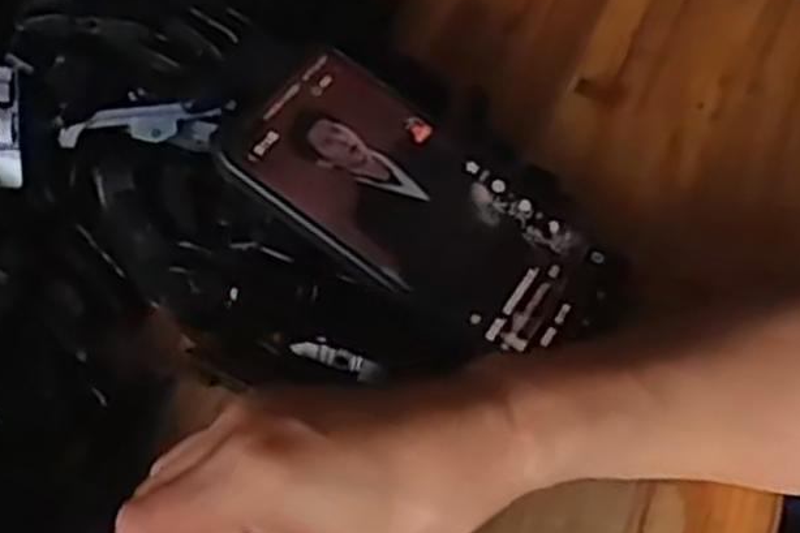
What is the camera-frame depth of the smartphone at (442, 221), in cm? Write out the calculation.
Edge pixels: (270, 92), (594, 332)
Physical size across the view: about 16.2 cm
Size in pixels = sqrt((594 - 270)^2 + (332 - 92)^2) = 403 px
Focal length: about 1040 px
Depth = focal length * physical size / size in pixels = 1040 * 16.2 / 403 = 41.8 cm
